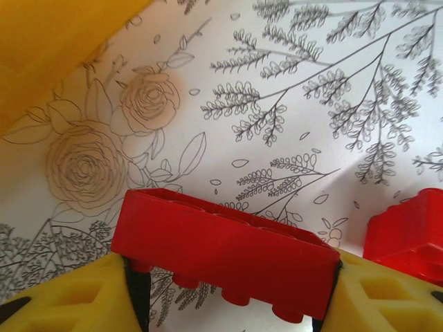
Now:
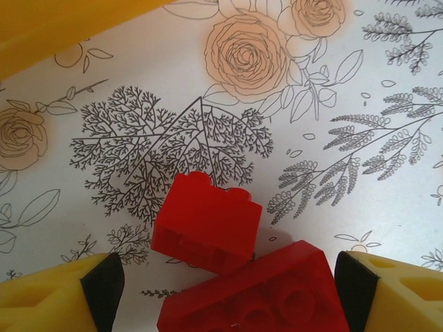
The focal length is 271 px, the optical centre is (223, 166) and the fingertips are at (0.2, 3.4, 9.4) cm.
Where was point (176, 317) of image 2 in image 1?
out of view
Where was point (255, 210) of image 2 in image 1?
out of view
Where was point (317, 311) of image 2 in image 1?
out of view
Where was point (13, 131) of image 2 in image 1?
out of view
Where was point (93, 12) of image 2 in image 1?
out of view
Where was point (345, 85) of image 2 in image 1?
[191, 176]
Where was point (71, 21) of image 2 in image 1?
out of view
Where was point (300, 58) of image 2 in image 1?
[138, 157]
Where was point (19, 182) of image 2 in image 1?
out of view
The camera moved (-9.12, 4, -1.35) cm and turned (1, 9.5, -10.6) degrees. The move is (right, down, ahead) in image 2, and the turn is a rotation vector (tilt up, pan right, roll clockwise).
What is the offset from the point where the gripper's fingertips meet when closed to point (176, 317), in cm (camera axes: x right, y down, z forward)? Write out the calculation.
Match in image 1: out of view, so can't triangulate
Depth ≈ 9.3 cm
Right of the camera = (x - centre x) · depth / focal length = (176 - 223) · 9.3 / 271 = -1.6 cm
Down from the camera = (y - centre y) · depth / focal length = (317 - 166) · 9.3 / 271 = 5.2 cm
Offset = (right, down, depth) - fingertips = (-1.6, 5.2, 9.3) - (0.2, 3.4, 9.4) = (-1.8, 1.8, -0.1) cm
If I closed now, would that point be between the fingertips? maybe
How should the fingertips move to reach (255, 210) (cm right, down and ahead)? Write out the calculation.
Match in image 1: out of view, so can't triangulate
Depth ≈ 9.3 cm
Right of the camera = (x - centre x) · depth / focal length = (255 - 223) · 9.3 / 271 = 1.1 cm
Down from the camera = (y - centre y) · depth / focal length = (210 - 166) · 9.3 / 271 = 1.5 cm
Offset = (right, down, depth) - fingertips = (1.1, 1.5, 9.3) - (0.2, 3.4, 9.4) = (0.9, -1.9, -0.1) cm
If I closed now, would that point be between the fingertips? maybe
